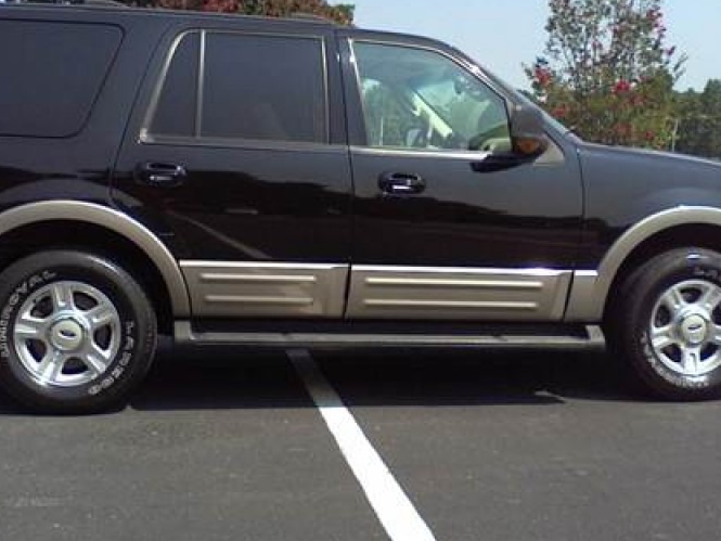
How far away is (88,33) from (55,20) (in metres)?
0.19

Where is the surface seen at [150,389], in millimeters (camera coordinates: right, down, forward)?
(-1226, 694, 5719)

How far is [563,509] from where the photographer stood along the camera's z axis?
4.01 m

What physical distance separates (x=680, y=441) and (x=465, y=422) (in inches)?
41.4

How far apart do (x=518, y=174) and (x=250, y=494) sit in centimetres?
229

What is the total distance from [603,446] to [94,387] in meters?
2.55

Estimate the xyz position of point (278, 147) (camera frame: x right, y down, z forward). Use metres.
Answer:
(-0.43, -0.64, 5.13)

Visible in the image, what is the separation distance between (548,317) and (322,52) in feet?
6.22

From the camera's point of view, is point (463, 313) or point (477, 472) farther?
point (463, 313)

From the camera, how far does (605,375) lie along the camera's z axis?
6348 millimetres

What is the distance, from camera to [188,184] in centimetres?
500

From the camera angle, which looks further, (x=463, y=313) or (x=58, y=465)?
(x=463, y=313)

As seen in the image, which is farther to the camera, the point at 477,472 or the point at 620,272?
the point at 620,272

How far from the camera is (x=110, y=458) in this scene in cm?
448

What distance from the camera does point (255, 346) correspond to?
5.17m

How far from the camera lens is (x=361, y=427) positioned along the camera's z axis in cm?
505

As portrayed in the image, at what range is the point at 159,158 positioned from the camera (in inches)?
197

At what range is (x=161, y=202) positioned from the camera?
196 inches

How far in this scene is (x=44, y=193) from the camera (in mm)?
4888

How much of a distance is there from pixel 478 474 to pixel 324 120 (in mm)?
2003

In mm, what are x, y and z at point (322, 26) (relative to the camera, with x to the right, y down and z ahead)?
(-209, -1350, 5369)
